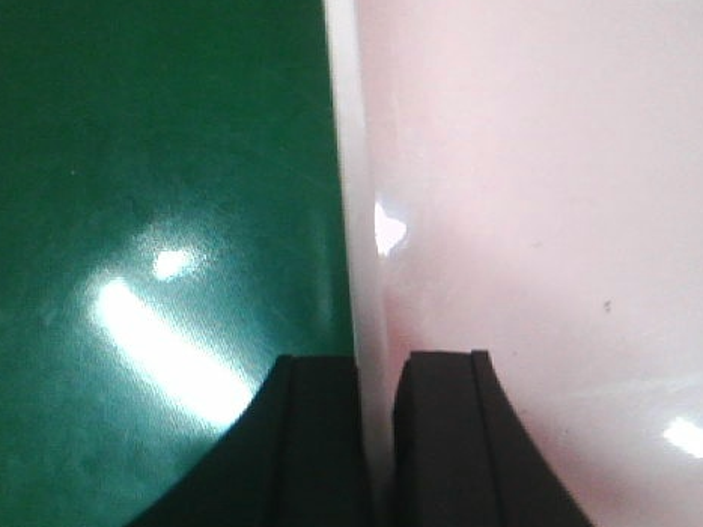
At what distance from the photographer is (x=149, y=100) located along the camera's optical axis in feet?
0.916

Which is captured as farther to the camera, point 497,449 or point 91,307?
point 91,307

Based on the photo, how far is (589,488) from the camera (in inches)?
8.30

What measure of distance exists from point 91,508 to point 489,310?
0.169 meters

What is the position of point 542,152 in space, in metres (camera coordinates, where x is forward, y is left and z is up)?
(0.210, -0.055, 0.032)

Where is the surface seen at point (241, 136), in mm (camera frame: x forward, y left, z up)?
(271, 40, 47)

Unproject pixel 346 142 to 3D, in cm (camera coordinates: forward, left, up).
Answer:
(21.7, 0.1, 3.6)

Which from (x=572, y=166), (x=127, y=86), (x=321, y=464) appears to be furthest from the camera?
(x=127, y=86)

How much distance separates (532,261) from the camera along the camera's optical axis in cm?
21.2

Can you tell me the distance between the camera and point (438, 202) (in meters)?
0.213

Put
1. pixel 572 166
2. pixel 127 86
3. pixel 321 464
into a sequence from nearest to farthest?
pixel 321 464, pixel 572 166, pixel 127 86

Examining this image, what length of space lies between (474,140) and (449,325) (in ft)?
0.176

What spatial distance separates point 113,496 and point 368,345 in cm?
13.3

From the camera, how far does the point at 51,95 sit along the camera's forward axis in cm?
29.4

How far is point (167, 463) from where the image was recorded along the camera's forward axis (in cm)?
28.7

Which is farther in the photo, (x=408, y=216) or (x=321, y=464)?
(x=408, y=216)

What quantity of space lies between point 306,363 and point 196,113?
0.187 metres

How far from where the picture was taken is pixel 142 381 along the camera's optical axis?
0.287m

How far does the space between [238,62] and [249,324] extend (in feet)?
0.318

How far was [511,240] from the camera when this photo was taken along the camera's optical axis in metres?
0.212

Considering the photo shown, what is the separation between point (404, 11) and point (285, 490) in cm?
16.1

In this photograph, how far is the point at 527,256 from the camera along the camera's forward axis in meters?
0.212

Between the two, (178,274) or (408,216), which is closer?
(408,216)
